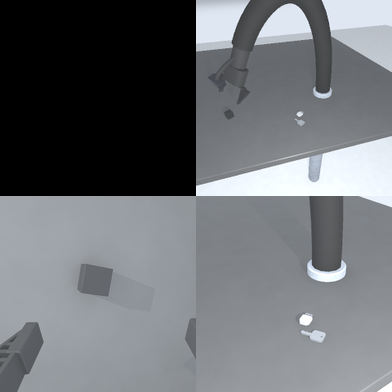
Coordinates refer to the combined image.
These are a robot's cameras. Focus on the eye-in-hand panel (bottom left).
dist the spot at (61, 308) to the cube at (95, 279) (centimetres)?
4.9
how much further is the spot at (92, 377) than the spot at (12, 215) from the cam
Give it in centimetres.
4.4
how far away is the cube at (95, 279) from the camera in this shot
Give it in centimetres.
15.4
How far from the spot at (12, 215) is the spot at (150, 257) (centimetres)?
14.2
